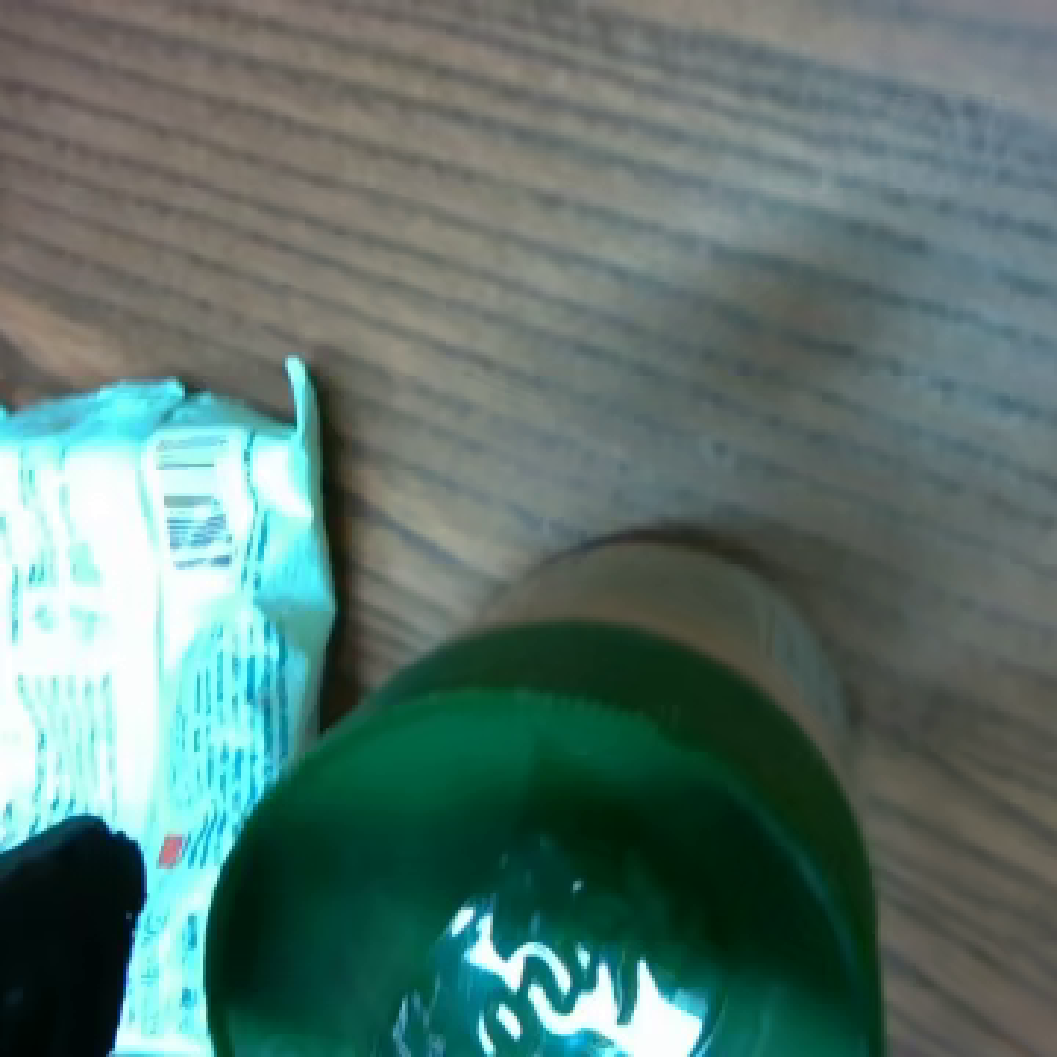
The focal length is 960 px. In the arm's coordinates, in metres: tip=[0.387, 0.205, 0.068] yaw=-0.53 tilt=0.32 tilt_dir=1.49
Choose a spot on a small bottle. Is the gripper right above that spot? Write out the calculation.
Small bottle: at (547, 870)
Going straight down, the gripper lands at: (624, 873)
Error right in the picture ≈ -0.006 m
Error up in the picture ≈ 0.006 m
Picture right, in the arm's axes = (cos(yaw), sin(yaw)) = (cos(-0.53), sin(-0.53)) = (0.863, -0.506)
Picture up, in the arm's axes = (-sin(yaw), cos(yaw)) = (0.506, 0.863)
Move = error right × picture right + error up × picture up = -0.006 × (0.863, -0.506) + 0.006 × (0.506, 0.863) = (-0.002, 0.008) m
New position = tip + move = (0.387, 0.205) + (-0.002, 0.008) = (0.385, 0.213) m
Distance to move = √((-0.002)² + 0.008²) = 0.008 m
Lined up (within 0.02 m)? 0.008 < 0.02, so yes
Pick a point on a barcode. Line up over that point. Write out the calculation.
Barcode: at (186, 456)
Going straight down, the gripper lands at: (624, 873)
Error right in the picture ≈ -0.082 m
Error up in the picture ≈ 0.037 m
Picture right, in the arm's axes = (cos(yaw), sin(yaw)) = (cos(-0.53), sin(-0.53)) = (0.863, -0.506)
Picture up, in the arm's axes = (-sin(yaw), cos(yaw)) = (0.506, 0.863)
Move = error right × picture right + error up × picture up = -0.082 × (0.863, -0.506) + 0.037 × (0.506, 0.863) = (-0.052, 0.073) m
New position = tip + move = (0.387, 0.205) + (-0.052, 0.073) = (0.335, 0.278) m
Distance to move = √((-0.052)² + 0.073²) = 0.090 m
Lined up before the move (within 0.02 m)? 0.090 ≥ 0.02, so no
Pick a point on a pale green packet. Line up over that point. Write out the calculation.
Pale green packet: at (110, 509)
Going straight down, the gripper lands at: (624, 873)
Error right in the picture ≈ -0.096 m
Error up in the picture ≈ 0.027 m
Picture right, in the arm's axes = (cos(yaw), sin(yaw)) = (cos(-0.53), sin(-0.53)) = (0.863, -0.506)
Picture up, in the arm's axes = (-sin(yaw), cos(yaw)) = (0.506, 0.863)
Move = error right × picture right + error up × picture up = -0.096 × (0.863, -0.506) + 0.027 × (0.506, 0.863) = (-0.069, 0.072) m
New position = tip + move = (0.387, 0.205) + (-0.069, 0.072) = (0.318, 0.277) m
Distance to move = √((-0.069)² + 0.072²) = 0.100 m
Lined up before the move (within 0.02 m)? 0.100 ≥ 0.02, so no
